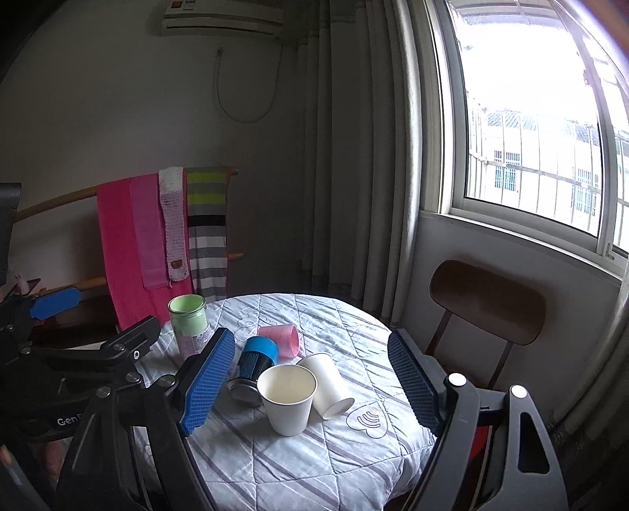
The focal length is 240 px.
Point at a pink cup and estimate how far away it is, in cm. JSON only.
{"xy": [285, 336], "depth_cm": 40.9}
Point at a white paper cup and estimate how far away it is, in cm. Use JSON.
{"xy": [287, 389], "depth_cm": 29.2}
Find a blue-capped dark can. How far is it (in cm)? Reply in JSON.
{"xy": [258, 355], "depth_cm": 34.7}
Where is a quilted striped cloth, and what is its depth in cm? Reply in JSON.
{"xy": [206, 183], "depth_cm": 105.6}
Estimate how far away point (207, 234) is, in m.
1.115
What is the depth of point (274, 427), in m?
0.263
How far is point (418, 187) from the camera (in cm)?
79.9
